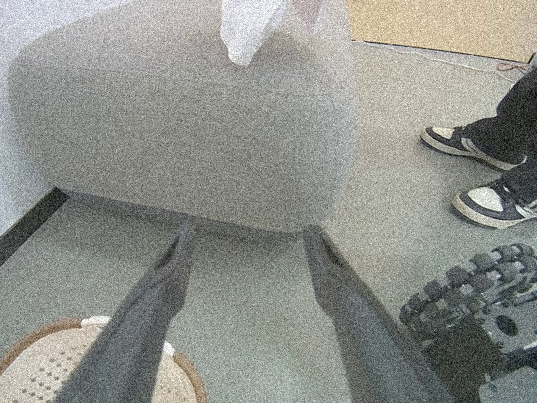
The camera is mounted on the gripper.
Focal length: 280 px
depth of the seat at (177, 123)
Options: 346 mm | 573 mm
346 mm
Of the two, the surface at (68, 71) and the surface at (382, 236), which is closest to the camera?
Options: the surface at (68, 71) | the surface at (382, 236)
the surface at (68, 71)
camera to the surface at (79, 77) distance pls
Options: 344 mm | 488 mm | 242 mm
344 mm
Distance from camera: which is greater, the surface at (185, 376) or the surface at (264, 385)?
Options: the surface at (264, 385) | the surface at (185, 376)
the surface at (264, 385)
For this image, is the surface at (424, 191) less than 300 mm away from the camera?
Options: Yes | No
No
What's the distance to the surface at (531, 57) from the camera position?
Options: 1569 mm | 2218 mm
1569 mm
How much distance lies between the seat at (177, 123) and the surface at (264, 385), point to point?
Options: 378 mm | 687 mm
378 mm
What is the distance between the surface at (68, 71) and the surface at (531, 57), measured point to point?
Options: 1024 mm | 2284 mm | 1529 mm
2284 mm
